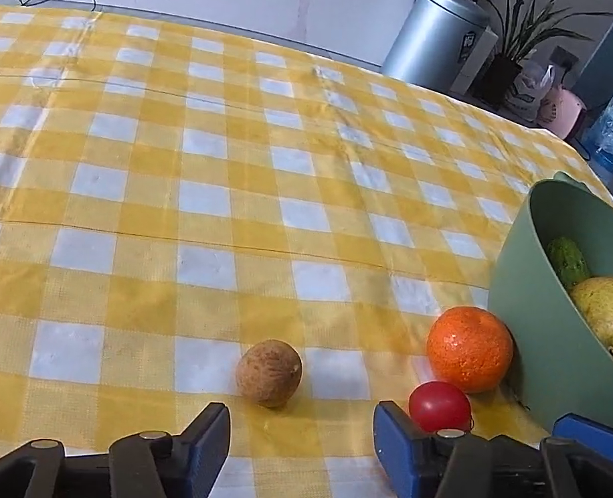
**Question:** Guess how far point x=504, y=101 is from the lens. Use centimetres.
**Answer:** 198.8 centimetres

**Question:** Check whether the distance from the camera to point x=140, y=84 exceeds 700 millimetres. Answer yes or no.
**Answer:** no

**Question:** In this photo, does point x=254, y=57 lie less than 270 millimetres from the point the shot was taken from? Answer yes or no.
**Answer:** no

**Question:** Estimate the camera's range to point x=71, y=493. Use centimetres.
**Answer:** 8.0 centimetres

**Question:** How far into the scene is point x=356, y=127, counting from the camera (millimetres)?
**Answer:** 418 millimetres

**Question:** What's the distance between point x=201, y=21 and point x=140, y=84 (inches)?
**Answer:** 52.7 inches

